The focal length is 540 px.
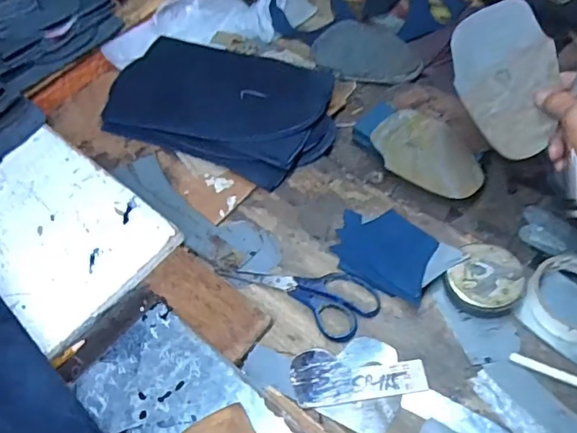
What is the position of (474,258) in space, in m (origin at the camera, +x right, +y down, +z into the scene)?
(0.192, 0.044, 0.557)

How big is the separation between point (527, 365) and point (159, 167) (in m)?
0.478

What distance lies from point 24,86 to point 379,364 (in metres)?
0.533

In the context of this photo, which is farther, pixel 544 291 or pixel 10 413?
pixel 544 291

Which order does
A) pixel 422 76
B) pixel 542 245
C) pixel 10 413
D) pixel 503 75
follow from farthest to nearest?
1. pixel 422 76
2. pixel 542 245
3. pixel 503 75
4. pixel 10 413

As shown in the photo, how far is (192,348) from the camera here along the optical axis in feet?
1.736

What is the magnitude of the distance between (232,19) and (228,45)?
0.158 ft

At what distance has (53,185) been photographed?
63.6 centimetres

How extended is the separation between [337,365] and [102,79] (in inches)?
21.84

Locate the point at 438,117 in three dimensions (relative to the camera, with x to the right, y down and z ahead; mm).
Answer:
(192, -127, 693)

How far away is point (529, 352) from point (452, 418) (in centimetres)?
10.0

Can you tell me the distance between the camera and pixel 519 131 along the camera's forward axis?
53.9cm

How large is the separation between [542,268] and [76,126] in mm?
614

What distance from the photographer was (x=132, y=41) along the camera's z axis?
0.784m

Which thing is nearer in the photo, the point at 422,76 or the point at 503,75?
the point at 503,75

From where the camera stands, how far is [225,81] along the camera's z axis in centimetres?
69.9

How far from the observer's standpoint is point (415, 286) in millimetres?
549

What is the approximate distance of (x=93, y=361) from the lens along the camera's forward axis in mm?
537

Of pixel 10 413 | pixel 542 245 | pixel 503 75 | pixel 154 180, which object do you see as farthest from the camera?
pixel 154 180

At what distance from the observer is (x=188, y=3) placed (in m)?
0.839

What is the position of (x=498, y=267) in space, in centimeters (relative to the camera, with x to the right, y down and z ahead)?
(21.3, 5.2, 54.6)

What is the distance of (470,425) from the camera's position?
0.486 meters

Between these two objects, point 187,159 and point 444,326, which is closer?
point 444,326
